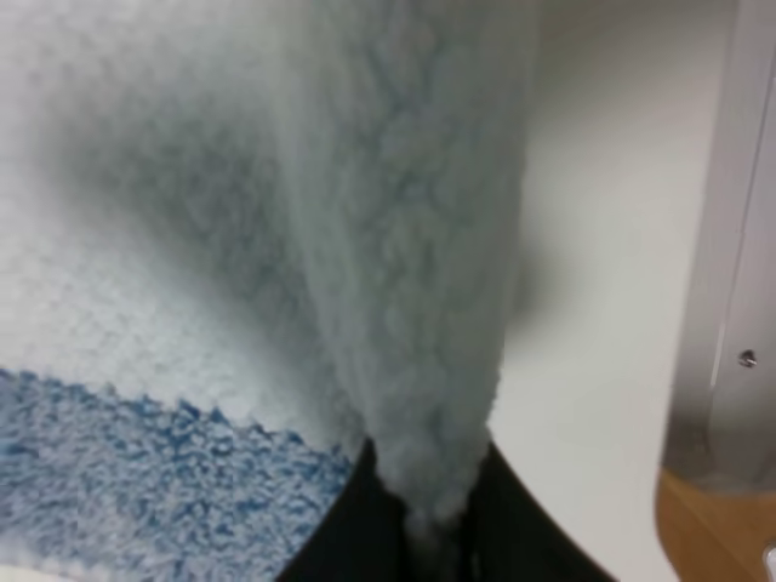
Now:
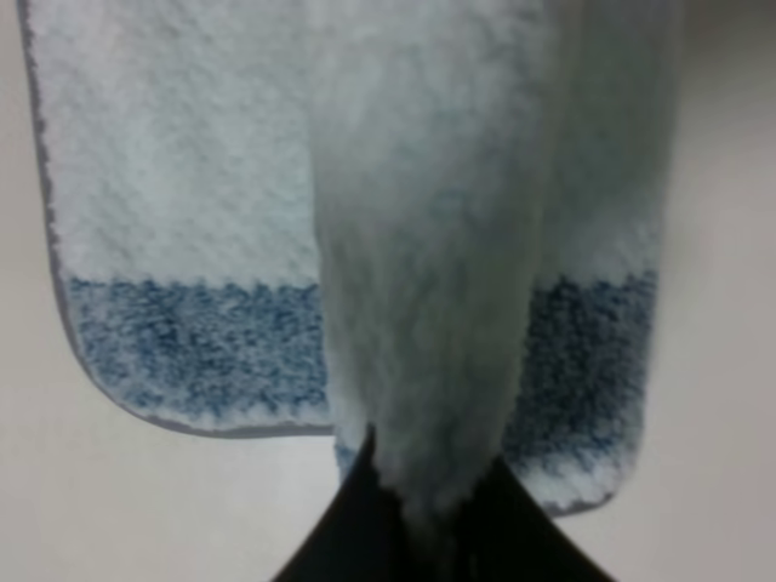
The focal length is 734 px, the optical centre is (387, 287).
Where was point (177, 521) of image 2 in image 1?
out of view
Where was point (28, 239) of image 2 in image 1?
out of view
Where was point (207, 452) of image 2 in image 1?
out of view
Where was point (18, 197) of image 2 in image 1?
out of view
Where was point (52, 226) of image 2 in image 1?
out of view
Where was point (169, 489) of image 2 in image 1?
out of view
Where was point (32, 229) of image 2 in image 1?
out of view
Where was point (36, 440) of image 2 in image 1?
out of view
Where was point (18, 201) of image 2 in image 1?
out of view
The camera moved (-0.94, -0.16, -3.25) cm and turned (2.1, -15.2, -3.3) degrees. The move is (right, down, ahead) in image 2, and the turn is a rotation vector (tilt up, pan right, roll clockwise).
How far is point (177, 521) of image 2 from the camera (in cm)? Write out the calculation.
Match in image 1: out of view, so can't triangulate
Depth ≈ 25.5 cm
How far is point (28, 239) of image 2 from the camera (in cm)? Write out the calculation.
Match in image 1: out of view, so can't triangulate
Depth ≈ 23.3 cm
